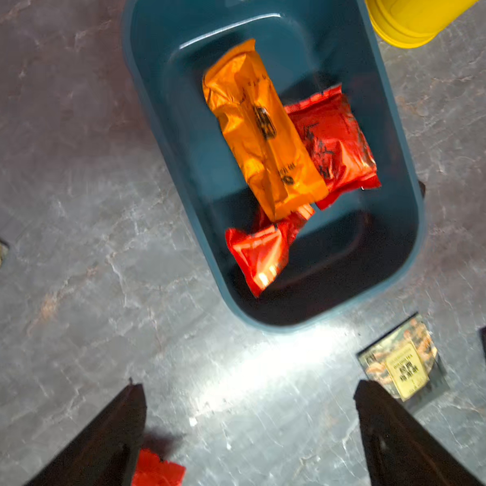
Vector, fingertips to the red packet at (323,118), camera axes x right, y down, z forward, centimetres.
(5.7, -14.1, 12.2)

